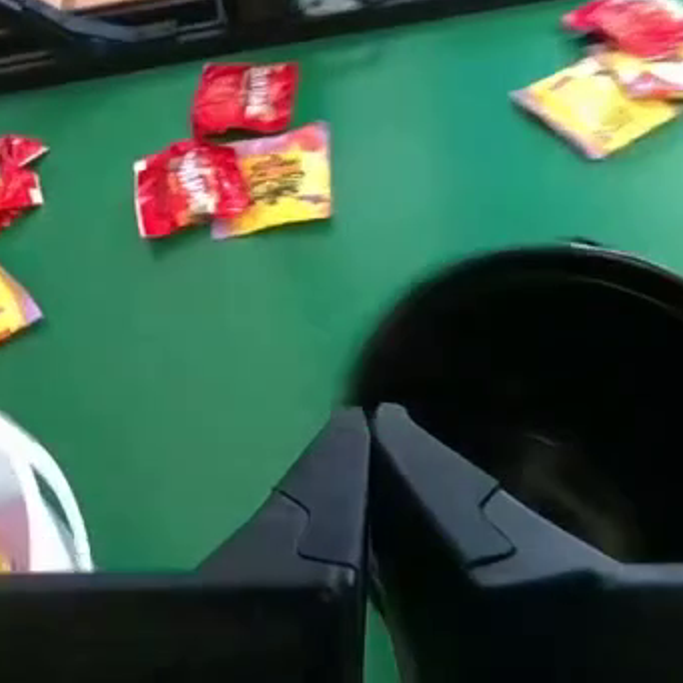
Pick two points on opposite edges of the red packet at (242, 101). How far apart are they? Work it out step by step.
Real size ≈ 7.2 cm
Edge pixels: (193, 101), (293, 101)
Size in the image = 293 - 193 = 100 px
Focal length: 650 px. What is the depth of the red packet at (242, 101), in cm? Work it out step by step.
Depth = focal length · real size / size in the image = 650 · 7.2 / 100 = 46.8 cm
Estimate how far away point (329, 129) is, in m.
0.448
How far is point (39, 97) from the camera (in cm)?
49.5
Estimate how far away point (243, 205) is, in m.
0.405
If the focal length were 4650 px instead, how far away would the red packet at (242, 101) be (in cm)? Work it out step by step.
Depth = focal length · real size / size in the image = 4650 · 7.2 / 100 = 334.8 cm
